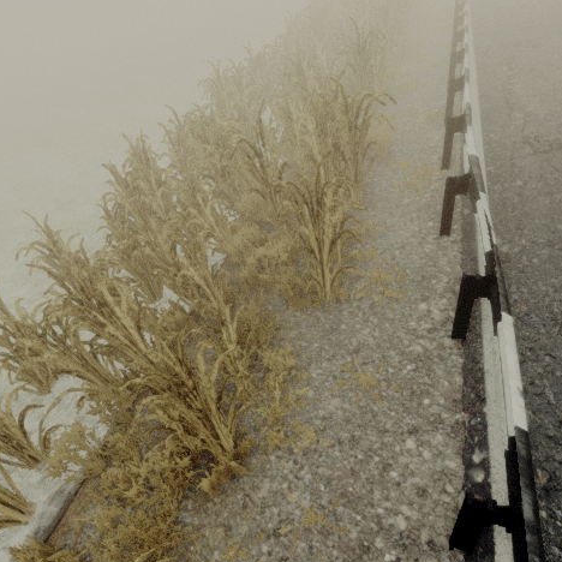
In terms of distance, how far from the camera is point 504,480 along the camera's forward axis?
3.15m

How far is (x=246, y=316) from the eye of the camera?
426 centimetres

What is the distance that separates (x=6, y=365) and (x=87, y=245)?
450 cm

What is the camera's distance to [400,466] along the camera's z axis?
3.47m

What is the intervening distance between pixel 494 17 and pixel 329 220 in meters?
14.7

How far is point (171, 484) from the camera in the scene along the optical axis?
3.42 m

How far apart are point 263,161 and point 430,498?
14.2ft

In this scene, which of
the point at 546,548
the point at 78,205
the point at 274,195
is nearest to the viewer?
the point at 546,548

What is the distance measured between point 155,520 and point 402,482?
6.81ft

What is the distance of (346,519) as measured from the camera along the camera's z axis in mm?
3208

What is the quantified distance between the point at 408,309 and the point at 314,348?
1.26 meters

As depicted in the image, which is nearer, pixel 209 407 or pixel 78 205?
pixel 209 407

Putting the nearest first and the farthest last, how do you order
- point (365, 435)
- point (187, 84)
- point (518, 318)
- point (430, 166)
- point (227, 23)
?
point (365, 435), point (518, 318), point (430, 166), point (187, 84), point (227, 23)

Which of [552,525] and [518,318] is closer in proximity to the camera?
[552,525]

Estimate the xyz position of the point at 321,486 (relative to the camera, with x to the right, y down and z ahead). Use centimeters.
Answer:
(33, 179, 341)

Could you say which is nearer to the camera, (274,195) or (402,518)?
(402,518)

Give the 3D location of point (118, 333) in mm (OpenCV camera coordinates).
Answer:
(-1753, 559, 3971)

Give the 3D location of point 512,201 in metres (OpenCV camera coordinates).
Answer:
(3.26, -1.14, 5.83)

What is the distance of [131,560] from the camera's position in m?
3.15

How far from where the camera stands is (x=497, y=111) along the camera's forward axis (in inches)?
324

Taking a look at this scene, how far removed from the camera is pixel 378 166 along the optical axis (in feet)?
25.2
